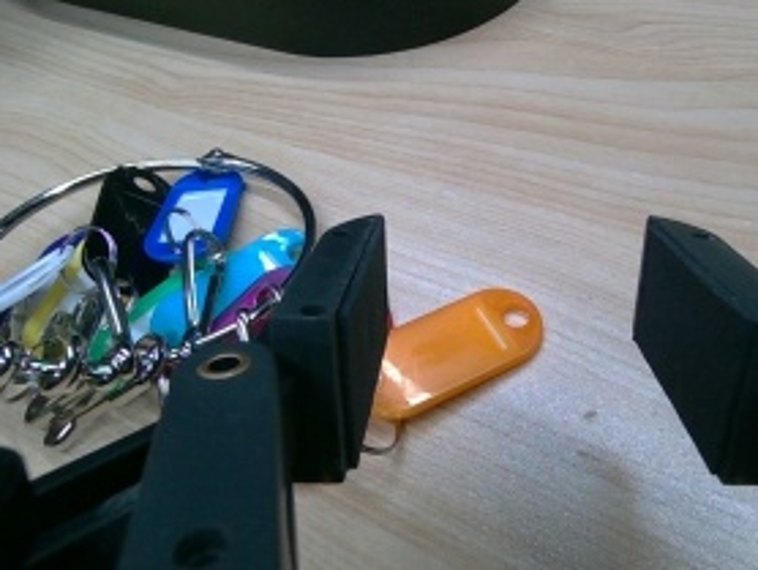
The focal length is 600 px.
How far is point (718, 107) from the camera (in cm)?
19.4
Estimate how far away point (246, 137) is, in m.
0.206
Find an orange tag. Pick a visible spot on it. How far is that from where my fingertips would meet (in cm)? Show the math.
Where the fingertips would meet: at (512, 277), depth ≈ 11.2 cm
Orange tag: at (453, 347), depth ≈ 13.7 cm
Ahead = object depth - fingertip depth = 13.7 - 11.2 = 2.5 cm
Right of the fingertips ≈ -1.1 cm
Down from the fingertips ≈ 1.8 cm
Distance = √(ahead² + right² + down²) = √(2.5² + (-1.1)² + 1.8²) = 3.3 cm
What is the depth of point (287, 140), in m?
0.203
